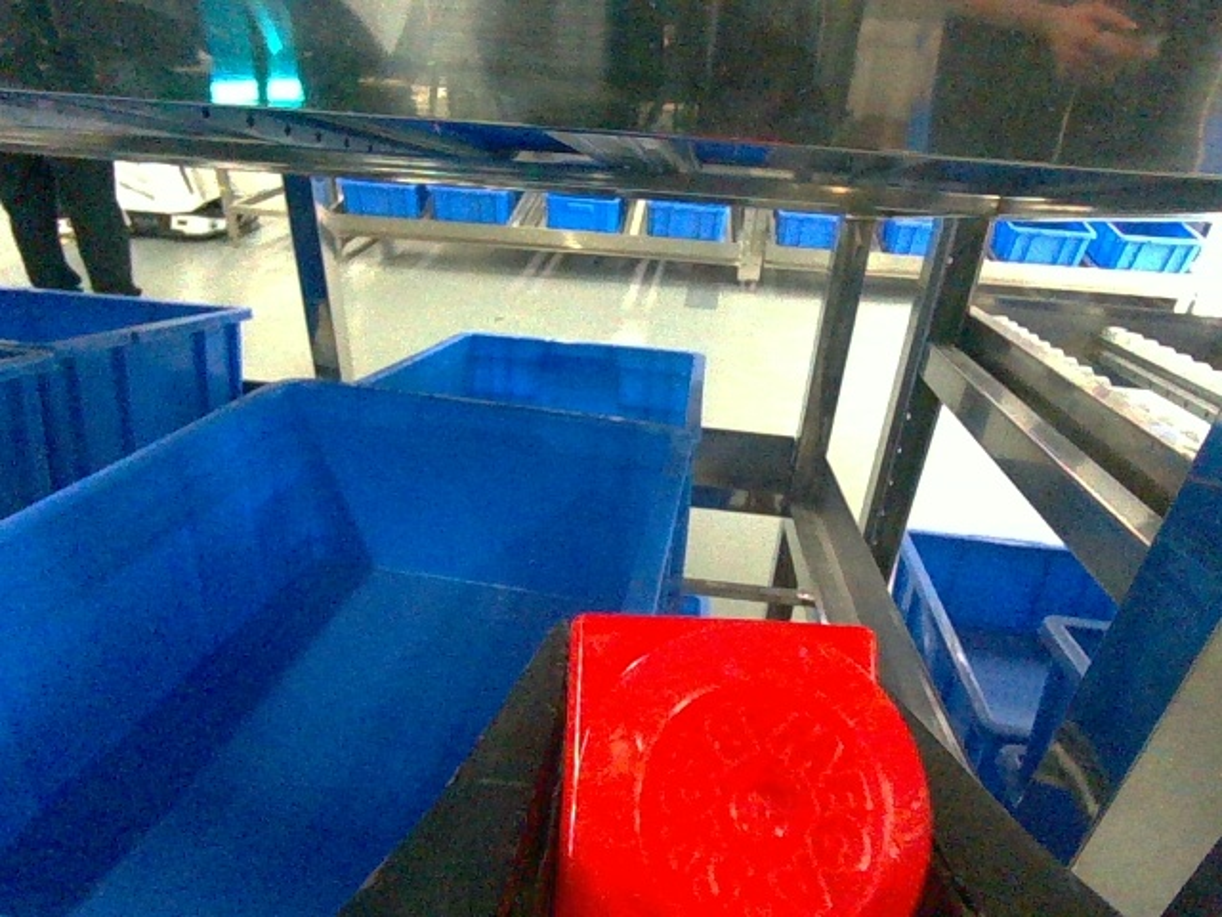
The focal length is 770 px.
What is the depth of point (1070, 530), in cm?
52.5
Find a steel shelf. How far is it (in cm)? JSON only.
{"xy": [839, 383], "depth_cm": 94.5}
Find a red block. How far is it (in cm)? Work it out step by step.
Position in the image: (736, 784)
Edge pixels: (564, 766), (921, 766)
Apparent size = 921 - 564 = 357 px
Physical size ≈ 3.1 cm
Depth = focal length · physical size / apparent size = 770 · 3.1 / 357 = 6.7 cm
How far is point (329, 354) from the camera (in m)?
1.008
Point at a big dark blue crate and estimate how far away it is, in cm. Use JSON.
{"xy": [287, 614], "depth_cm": 58.1}
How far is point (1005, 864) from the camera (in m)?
0.061
